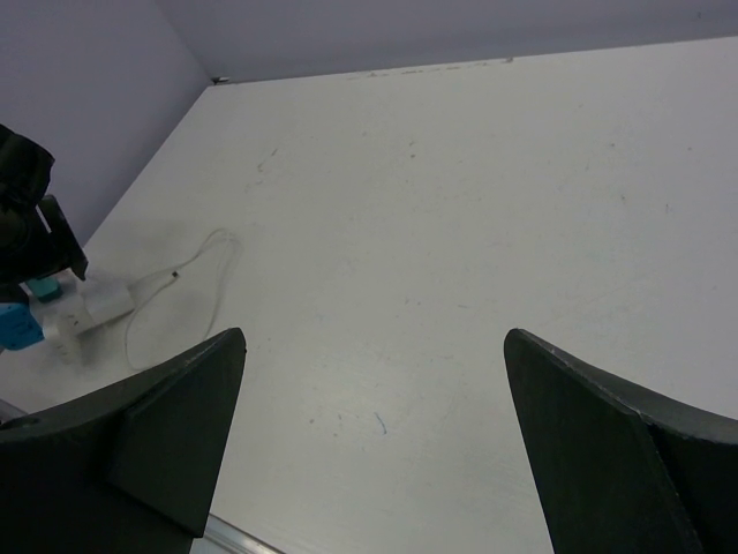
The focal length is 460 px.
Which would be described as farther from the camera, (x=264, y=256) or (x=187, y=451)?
(x=264, y=256)

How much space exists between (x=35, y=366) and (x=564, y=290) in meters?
0.74

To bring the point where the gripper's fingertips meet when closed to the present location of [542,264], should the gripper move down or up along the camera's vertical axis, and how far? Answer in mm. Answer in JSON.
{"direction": "up", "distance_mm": 38}

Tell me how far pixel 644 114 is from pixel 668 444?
0.58m

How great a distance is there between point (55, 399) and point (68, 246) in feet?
0.71

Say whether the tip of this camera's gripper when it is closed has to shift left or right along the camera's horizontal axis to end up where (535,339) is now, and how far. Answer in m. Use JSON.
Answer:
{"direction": "right", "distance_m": 0.046}

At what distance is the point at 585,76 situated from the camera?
0.59m

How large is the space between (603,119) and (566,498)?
0.56 m

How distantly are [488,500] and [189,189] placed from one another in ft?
2.20

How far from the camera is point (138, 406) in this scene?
8.5cm

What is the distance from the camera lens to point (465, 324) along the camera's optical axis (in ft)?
1.51

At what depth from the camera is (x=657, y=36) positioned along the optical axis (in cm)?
59.3

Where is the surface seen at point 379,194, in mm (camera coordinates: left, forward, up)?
(-2, 605, 119)

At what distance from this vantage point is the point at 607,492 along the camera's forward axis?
8.3 cm

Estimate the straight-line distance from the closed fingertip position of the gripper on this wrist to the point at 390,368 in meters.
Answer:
0.32

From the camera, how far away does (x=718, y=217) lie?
43.0cm

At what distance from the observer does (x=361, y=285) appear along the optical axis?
0.53 m

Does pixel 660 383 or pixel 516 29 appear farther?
pixel 516 29

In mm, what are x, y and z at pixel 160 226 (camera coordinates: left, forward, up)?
(360, 746, 95)

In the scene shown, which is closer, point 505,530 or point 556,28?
point 505,530

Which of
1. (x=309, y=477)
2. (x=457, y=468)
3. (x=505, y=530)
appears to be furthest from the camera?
(x=309, y=477)

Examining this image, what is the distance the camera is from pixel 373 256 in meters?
0.55

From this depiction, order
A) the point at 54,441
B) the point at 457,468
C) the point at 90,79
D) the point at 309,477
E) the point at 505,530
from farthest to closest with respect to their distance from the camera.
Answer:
the point at 90,79
the point at 309,477
the point at 457,468
the point at 505,530
the point at 54,441

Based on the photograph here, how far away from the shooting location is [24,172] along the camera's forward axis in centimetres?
46.6

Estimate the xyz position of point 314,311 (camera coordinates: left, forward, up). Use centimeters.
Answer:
(7.6, 53.7, -3.2)

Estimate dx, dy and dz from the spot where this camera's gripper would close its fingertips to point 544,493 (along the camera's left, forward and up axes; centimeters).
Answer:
(-4.4, -3.4, -3.6)

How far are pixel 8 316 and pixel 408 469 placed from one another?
0.53 metres
